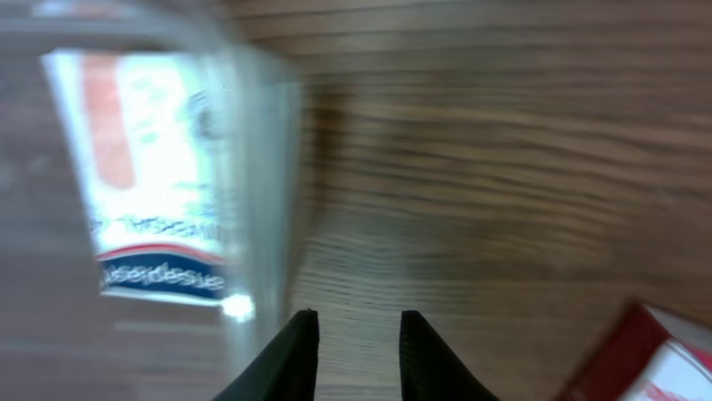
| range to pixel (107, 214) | 15.0 centimetres. |
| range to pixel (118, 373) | 24.7 centimetres. |
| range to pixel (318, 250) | 19.5 centimetres. |
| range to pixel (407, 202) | 17.9 centimetres. |
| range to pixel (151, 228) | 15.0 centimetres. |
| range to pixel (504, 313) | 19.2 centimetres. |
